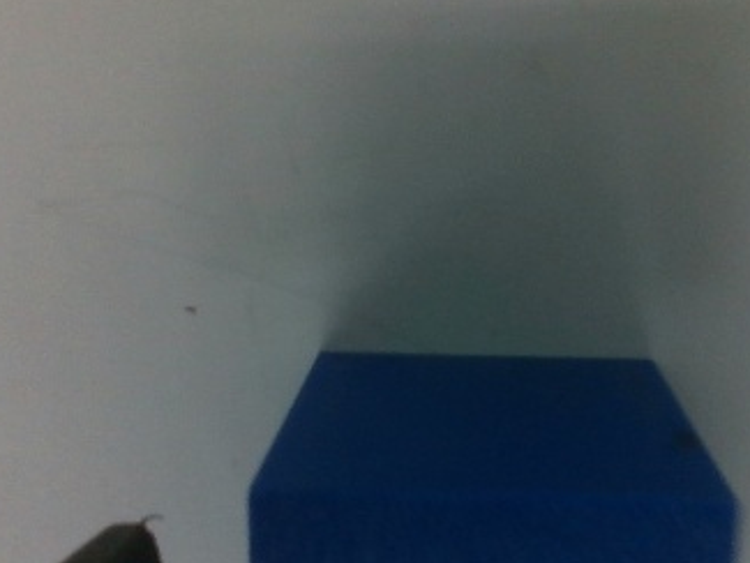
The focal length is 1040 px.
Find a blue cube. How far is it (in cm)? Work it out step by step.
Pixel: (495, 538)
Opposite edges: (250, 546), (735, 546)
Size in the image = 735 − 250 = 485 px
Physical size ≈ 5.1 cm
Depth = focal length × physical size ÷ size in the image = 1040 × 5.1 ÷ 485 = 10.9 cm
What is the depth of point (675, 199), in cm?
15.1
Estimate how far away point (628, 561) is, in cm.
10.9
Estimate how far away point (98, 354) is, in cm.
15.8
